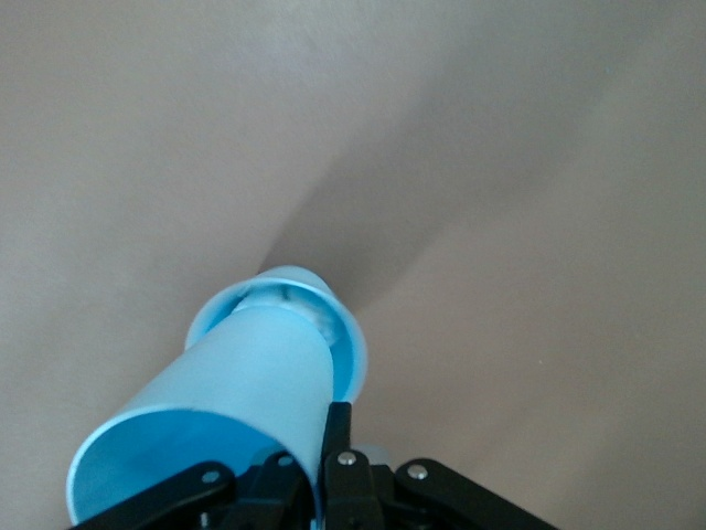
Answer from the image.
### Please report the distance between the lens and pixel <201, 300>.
26.0 centimetres.

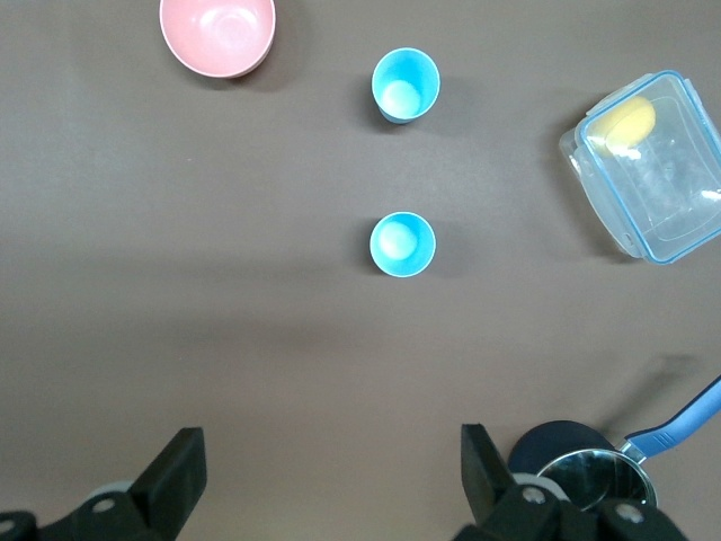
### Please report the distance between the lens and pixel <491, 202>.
58.6 centimetres.

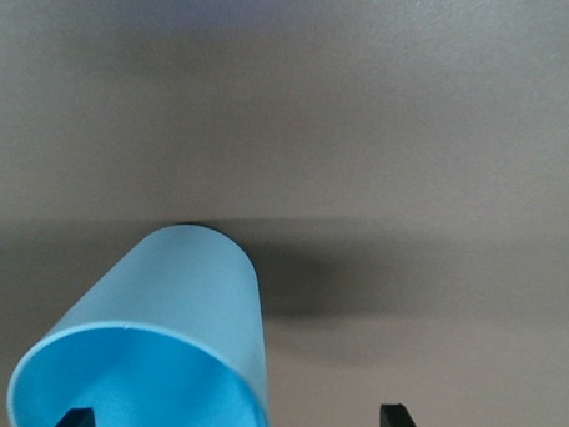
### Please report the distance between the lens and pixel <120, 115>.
18.5 centimetres.

